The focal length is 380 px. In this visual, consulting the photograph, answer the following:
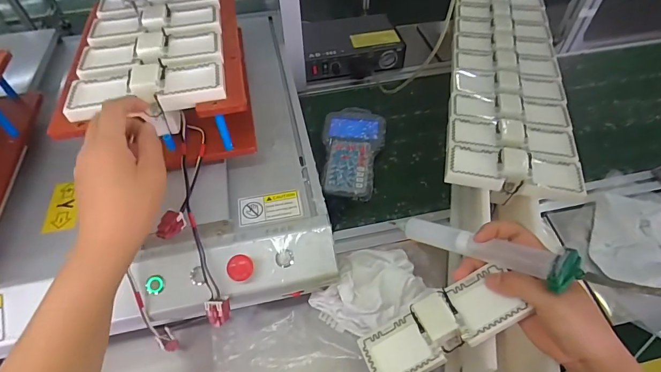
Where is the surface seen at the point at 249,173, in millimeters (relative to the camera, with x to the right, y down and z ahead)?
(-106, -16, 496)

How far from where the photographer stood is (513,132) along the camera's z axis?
0.482 m

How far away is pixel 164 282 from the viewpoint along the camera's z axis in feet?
1.393

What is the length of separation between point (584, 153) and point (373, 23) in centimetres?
46.8

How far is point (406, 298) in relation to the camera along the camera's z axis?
1.571 feet

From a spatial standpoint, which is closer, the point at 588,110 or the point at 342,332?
the point at 342,332

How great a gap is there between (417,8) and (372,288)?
5.174 feet

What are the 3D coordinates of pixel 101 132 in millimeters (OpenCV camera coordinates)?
(-197, -46, 325)

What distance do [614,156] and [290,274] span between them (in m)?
0.523

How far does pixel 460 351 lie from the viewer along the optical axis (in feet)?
1.489

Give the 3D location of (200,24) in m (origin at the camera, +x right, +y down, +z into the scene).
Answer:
(-0.165, -0.205, 0.479)

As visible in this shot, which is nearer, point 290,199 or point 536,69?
point 290,199

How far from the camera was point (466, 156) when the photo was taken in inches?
18.71

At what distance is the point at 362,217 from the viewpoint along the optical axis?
606 mm

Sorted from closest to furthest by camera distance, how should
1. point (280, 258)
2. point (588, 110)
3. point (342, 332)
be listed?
point (280, 258) → point (342, 332) → point (588, 110)

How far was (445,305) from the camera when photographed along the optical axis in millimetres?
360

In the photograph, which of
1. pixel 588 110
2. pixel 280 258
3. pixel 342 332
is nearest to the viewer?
pixel 280 258

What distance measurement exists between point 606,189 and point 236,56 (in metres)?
0.557

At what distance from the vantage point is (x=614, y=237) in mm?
528

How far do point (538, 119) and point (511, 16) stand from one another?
0.230 m

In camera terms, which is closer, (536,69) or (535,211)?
(535,211)

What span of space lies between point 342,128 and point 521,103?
11.61 inches

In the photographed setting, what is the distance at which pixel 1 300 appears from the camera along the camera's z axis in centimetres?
40.6
